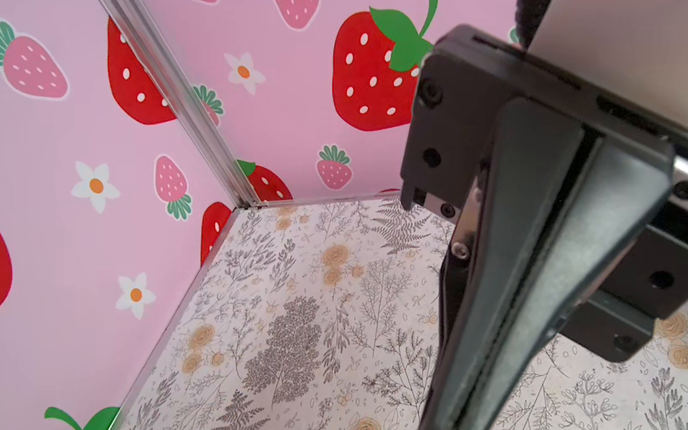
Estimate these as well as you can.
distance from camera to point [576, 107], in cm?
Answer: 10.2 centimeters.
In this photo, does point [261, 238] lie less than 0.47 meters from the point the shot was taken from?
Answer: No.
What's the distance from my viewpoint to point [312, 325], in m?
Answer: 0.582 meters.
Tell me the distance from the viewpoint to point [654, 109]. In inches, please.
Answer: 4.1 inches.
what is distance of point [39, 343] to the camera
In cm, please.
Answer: 55.1 centimeters.
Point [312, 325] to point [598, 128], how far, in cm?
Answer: 52.3 centimeters.
